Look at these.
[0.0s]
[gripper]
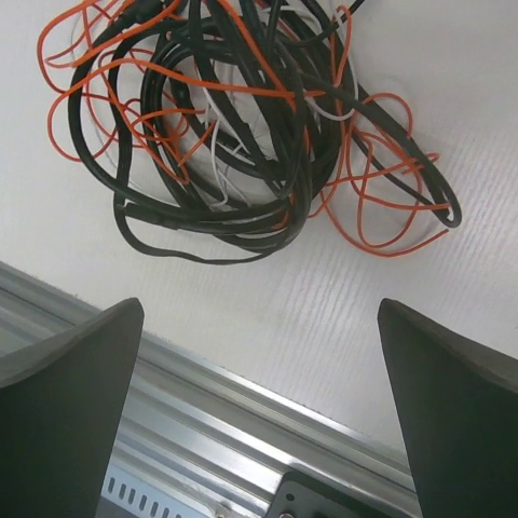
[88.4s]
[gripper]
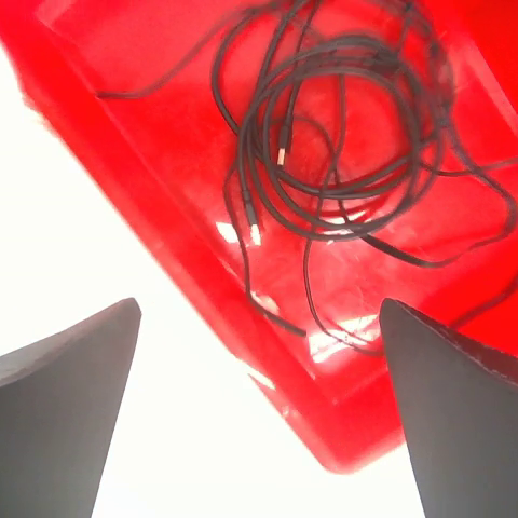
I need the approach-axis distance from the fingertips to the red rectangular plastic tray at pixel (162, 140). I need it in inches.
8.3
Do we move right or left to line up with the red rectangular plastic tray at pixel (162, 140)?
left
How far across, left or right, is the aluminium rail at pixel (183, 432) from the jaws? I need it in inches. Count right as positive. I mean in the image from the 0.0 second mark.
-2.2
